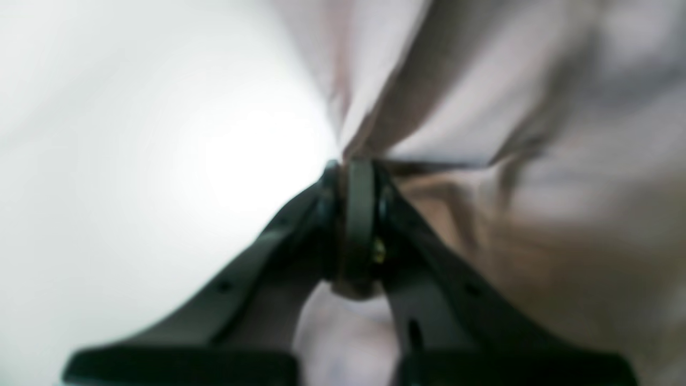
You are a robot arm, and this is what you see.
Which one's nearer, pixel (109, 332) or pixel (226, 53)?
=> Pixel (226, 53).
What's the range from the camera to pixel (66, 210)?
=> Approximately 21.2 centimetres.
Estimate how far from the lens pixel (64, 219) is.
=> Approximately 21.4 centimetres.
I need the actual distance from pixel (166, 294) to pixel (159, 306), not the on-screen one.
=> Approximately 1.3 centimetres.
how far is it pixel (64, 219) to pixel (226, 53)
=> Approximately 18.1 centimetres.
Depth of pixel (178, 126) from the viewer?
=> Approximately 17.7 centimetres.
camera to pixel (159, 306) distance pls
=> Approximately 20.5 centimetres.
